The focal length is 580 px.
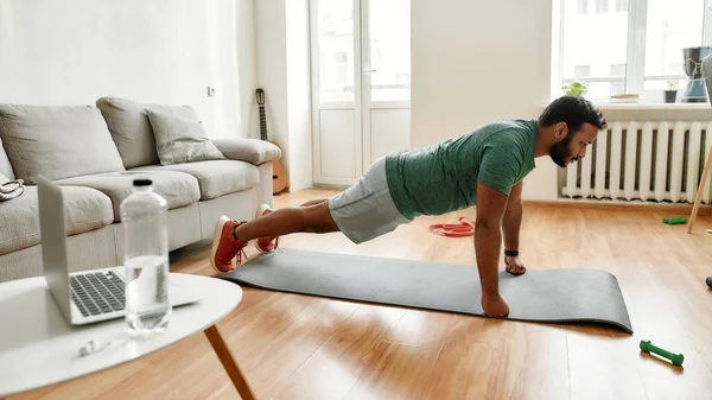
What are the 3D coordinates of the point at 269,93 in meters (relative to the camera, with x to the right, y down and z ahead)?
(-0.75, -0.93, 5.05)

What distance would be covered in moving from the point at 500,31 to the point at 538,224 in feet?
4.98

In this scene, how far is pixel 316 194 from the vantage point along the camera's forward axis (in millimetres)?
5031

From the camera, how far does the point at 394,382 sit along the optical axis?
153 centimetres

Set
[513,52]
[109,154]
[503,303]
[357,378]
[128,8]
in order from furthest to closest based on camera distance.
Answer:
1. [513,52]
2. [128,8]
3. [109,154]
4. [503,303]
5. [357,378]

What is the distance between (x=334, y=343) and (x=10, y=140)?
1.76 meters

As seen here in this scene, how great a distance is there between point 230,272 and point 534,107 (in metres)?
2.72

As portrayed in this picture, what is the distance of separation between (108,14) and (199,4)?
0.94m

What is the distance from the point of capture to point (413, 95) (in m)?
4.60

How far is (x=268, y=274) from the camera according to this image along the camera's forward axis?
2.50 meters

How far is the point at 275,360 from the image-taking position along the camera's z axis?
1681mm

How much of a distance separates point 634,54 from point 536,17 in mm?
788

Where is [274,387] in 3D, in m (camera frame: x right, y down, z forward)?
(-0.21, 0.49, 1.51)

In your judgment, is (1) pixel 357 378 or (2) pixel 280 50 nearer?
(1) pixel 357 378

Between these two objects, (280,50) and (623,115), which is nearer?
(623,115)

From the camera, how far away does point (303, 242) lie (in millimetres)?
3201

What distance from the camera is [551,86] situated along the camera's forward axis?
429 centimetres

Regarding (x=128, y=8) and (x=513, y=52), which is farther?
(x=513, y=52)

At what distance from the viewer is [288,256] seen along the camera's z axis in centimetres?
280

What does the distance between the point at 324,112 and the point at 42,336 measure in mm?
4594

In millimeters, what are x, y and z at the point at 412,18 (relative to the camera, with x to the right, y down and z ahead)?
(437, -1406, 4500)

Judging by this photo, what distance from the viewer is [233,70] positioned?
4727 mm

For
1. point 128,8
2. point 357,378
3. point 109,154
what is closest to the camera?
point 357,378
